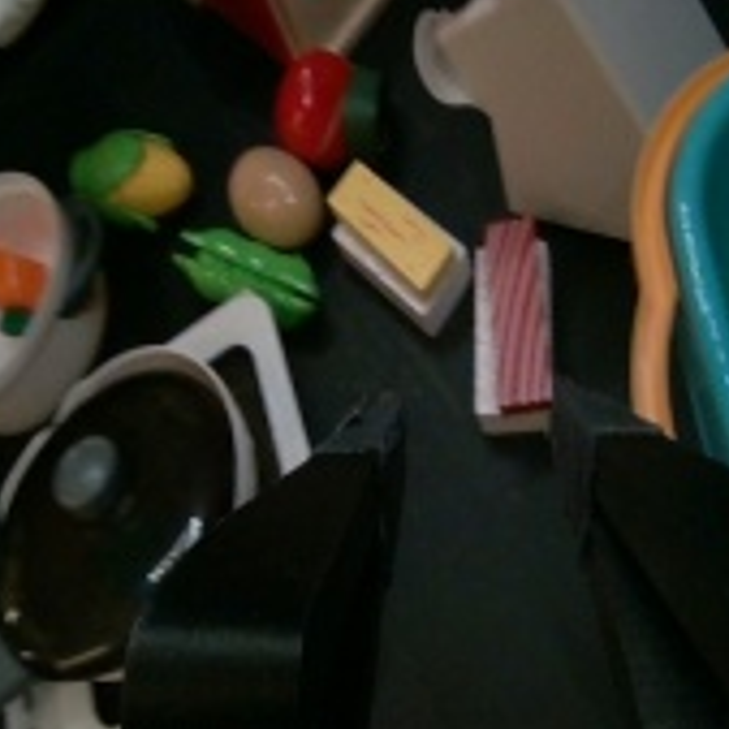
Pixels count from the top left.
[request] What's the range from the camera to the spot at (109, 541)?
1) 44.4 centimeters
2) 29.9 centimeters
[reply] 2) 29.9 centimeters
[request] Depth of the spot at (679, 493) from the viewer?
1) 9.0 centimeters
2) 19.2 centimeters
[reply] 1) 9.0 centimeters
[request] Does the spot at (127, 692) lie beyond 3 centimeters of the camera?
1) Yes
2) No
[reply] 1) Yes
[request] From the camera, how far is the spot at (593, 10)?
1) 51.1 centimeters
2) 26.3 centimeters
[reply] 2) 26.3 centimeters
